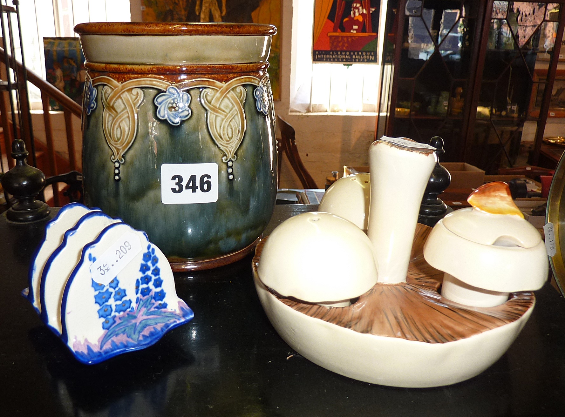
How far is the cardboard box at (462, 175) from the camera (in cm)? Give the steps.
Edges: (440, 163), (483, 183)
Real size ≈ 21.4 cm
Size in pixels = √((483 - 440)² + (183 - 163)²) = 47 px
Focal length ≈ 450 px
Distance = focal length × real size / size in pixels = 450 × 21.4 / 47 = 204.9 cm
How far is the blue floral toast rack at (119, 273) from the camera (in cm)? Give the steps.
Edges: (58, 210), (155, 342)
Real size ≈ 16.0 cm
Size in pixels = √((155 - 58)² + (342 - 210)²) = 164 px
Distance = focal length × real size / size in pixels = 450 × 16.0 / 164 = 43.9 cm
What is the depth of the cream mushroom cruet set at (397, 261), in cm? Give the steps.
Edges: (278, 225), (511, 344)
Real size ≈ 23.4 cm
Size in pixels = √((511 - 278)² + (344 - 225)²) = 262 px
Distance = focal length × real size / size in pixels = 450 × 23.4 / 262 = 40.2 cm
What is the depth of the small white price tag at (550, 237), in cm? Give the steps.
Edges: (548, 222), (551, 256)
Real size ≈ 4.0 cm
Size in pixels = √((551 - 548)² + (256 - 222)²) = 34 px
Distance = focal length × real size / size in pixels = 450 × 4.0 / 34 = 52.9 cm
